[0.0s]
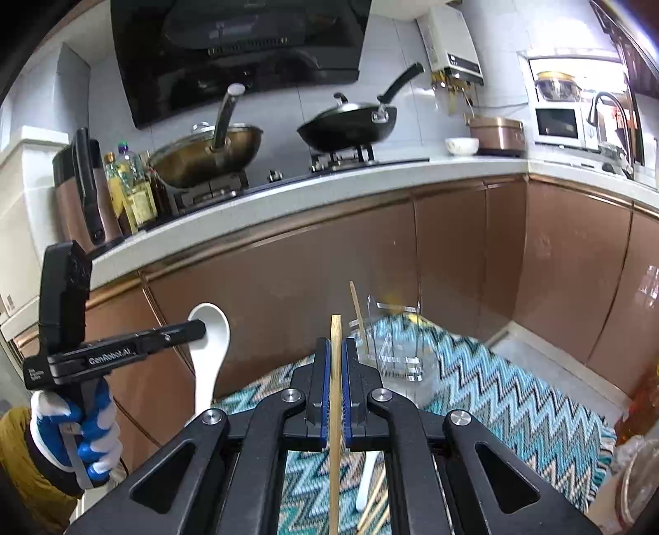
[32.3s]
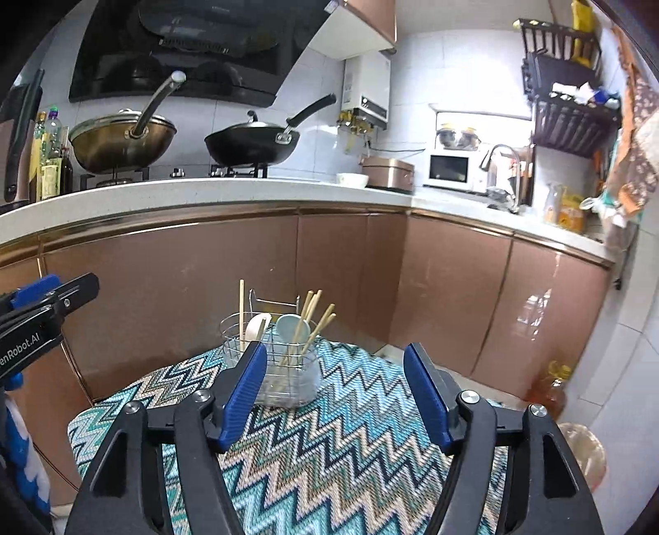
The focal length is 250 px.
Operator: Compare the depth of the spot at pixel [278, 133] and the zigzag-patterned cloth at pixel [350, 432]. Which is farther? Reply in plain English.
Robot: The spot at pixel [278, 133].
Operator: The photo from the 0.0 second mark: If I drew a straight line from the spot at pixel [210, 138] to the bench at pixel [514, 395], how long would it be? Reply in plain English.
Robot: That's roughly 78.1 cm.
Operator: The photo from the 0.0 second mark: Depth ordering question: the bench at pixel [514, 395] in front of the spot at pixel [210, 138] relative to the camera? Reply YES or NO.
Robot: YES.
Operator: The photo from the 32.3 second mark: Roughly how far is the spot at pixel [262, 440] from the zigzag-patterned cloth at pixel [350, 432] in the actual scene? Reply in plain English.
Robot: They're about 12.9 cm apart.
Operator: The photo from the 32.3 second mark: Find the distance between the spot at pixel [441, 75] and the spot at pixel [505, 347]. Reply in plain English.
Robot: About 167.2 cm, straight-line.
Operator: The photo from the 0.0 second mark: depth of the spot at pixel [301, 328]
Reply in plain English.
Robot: Roughly 51.8 cm from the viewpoint.
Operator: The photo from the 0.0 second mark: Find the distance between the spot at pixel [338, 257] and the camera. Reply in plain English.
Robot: Somewhere near 49.5 cm.
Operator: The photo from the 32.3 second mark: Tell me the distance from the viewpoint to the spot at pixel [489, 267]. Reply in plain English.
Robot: Roughly 84.0 cm.
